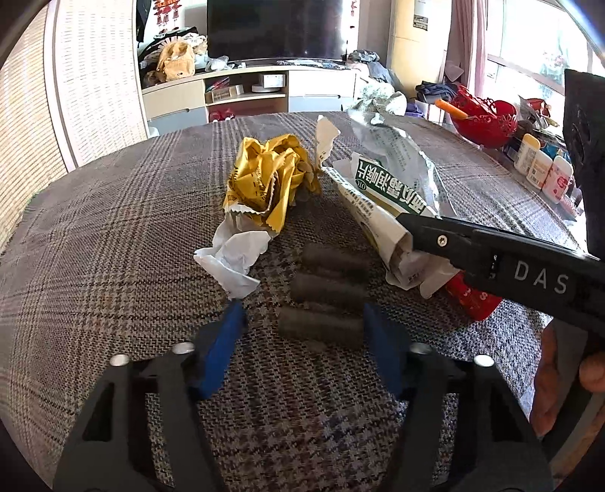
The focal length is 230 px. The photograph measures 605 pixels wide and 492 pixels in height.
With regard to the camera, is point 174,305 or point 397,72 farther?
point 397,72

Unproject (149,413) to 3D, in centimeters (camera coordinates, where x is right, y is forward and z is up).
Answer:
(-7.6, 7.2, -8.4)

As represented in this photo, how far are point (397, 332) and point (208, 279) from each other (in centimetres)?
11.0

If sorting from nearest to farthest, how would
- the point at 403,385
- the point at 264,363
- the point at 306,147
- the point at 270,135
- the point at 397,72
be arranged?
1. the point at 403,385
2. the point at 264,363
3. the point at 306,147
4. the point at 270,135
5. the point at 397,72

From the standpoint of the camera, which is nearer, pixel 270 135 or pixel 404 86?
pixel 270 135

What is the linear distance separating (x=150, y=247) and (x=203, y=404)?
0.121 metres

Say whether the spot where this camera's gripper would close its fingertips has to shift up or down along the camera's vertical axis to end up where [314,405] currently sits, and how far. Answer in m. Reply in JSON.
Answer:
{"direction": "down", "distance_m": 0.038}

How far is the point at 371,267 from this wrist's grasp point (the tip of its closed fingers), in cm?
5.0

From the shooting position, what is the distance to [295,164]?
0.501ft

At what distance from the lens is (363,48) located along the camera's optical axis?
1.423 meters

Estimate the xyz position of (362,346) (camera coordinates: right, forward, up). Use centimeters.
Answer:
(3.0, 10.7, -5.2)

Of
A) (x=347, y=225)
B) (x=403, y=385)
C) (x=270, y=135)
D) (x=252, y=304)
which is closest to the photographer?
(x=403, y=385)

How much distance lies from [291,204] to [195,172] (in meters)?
0.128

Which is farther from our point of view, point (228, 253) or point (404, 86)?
point (404, 86)

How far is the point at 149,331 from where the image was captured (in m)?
0.105

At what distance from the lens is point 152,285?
0.416 feet

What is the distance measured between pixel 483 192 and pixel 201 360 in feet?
1.118

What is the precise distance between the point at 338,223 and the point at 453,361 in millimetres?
129

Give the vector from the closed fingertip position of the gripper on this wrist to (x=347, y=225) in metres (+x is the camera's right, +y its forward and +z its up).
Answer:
(0.033, 0.042, 0.049)

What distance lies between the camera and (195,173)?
8.99 inches

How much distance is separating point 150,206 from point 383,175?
0.203 metres

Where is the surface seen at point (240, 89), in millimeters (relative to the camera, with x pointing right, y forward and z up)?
(-401, 1205, 982)

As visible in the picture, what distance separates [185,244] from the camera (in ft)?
0.505

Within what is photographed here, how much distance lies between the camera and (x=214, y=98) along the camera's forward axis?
1.125m

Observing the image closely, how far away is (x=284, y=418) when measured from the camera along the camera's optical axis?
8.2cm

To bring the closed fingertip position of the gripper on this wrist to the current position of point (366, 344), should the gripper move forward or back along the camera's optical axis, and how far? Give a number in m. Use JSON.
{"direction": "back", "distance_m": 0.023}

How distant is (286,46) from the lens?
4.084ft
